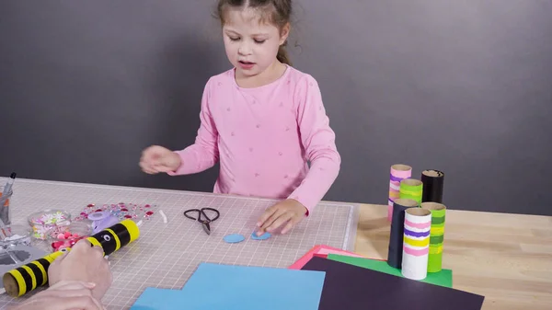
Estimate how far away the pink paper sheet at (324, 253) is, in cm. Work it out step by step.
Edge pixels: (288, 268), (355, 253)
Actual span ≈ 13.0 cm
Span in pixels = √((355 − 288)² + (268 − 253)²) = 69 px
Focal length ≈ 590 px
Depth = focal length × actual span / span in pixels = 590 × 13.0 / 69 = 111.2 cm
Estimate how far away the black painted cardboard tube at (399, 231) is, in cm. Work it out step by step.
Edge pixels: (408, 199), (388, 264)
Actual span ≈ 12.4 cm
Span in pixels = √((408 − 388)² + (264 − 199)²) = 68 px
Depth = focal length × actual span / span in pixels = 590 × 12.4 / 68 = 107.6 cm
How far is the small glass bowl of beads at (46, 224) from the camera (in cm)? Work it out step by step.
Edge pixels: (33, 236), (70, 214)
Actual span ≈ 9.0 cm
Span in pixels = √((70 − 33)² + (236 − 214)²) = 43 px
Depth = focal length × actual span / span in pixels = 590 × 9.0 / 43 = 123.5 cm
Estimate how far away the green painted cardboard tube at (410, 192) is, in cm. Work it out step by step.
Edge pixels: (417, 179), (418, 203)
Actual span ≈ 4.8 cm
Span in pixels = √((418 − 417)² + (203 − 179)²) = 24 px
Depth = focal length × actual span / span in pixels = 590 × 4.8 / 24 = 118.0 cm
